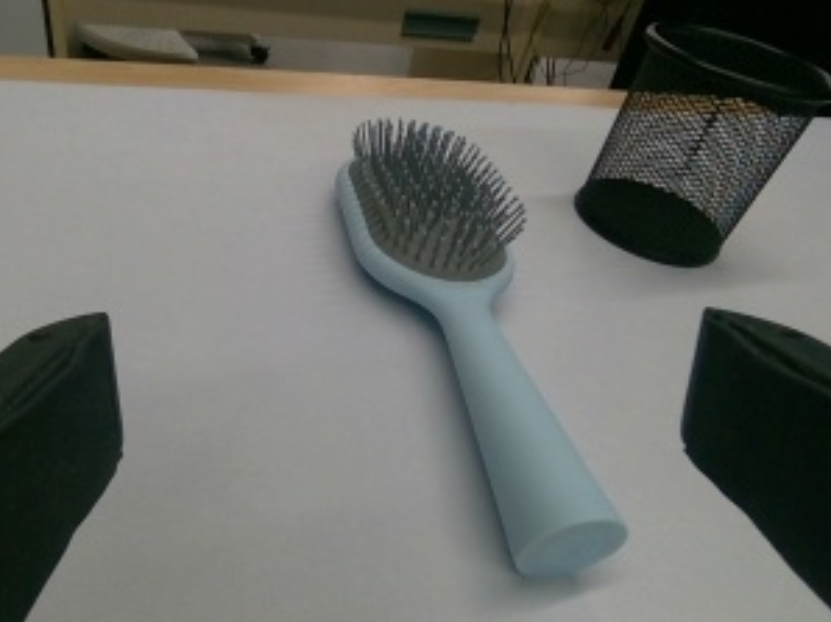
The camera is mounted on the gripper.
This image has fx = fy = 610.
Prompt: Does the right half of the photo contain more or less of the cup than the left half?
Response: more

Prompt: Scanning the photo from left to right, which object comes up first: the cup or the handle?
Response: the handle

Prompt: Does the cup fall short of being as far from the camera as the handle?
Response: no

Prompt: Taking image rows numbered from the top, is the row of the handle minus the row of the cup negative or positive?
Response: positive

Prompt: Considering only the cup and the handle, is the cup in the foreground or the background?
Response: the background

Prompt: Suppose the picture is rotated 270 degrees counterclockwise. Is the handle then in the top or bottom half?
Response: bottom

